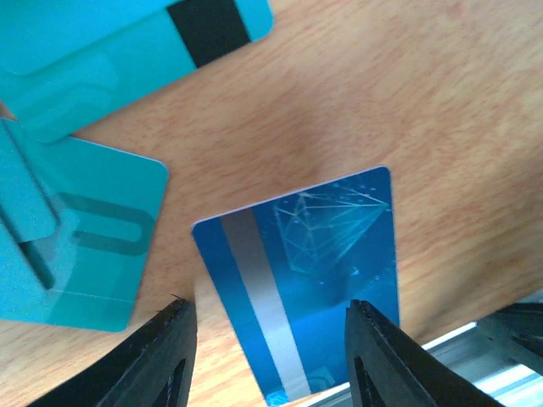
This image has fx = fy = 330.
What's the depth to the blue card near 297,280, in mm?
97 mm
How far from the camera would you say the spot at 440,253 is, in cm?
10.4 cm
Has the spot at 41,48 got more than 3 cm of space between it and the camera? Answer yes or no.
Yes
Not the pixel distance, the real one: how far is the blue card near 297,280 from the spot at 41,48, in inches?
3.2 in
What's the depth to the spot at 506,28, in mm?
75 mm
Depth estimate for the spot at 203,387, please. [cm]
11.2 cm
